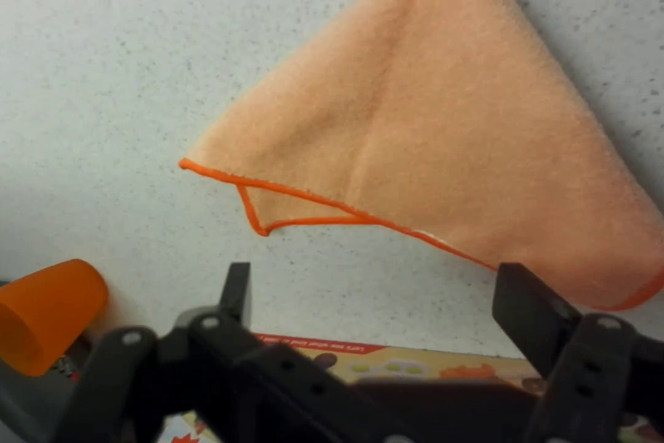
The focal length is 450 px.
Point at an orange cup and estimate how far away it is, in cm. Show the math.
Position in the image: (35, 314)
Edge pixels: (13, 281), (75, 339)
Span in the image = √((75 − 13)² + (339 − 281)²) = 85 px
Actual span ≈ 6.6 cm
Distance from the camera = focal length × actual span / span in the image = 450 × 6.6 / 85 = 34.9 cm
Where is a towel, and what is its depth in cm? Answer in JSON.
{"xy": [418, 130], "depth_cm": 22.8}
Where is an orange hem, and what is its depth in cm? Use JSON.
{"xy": [363, 219], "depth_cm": 26.5}
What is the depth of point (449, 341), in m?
0.279
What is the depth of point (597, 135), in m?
0.190
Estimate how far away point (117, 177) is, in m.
0.340
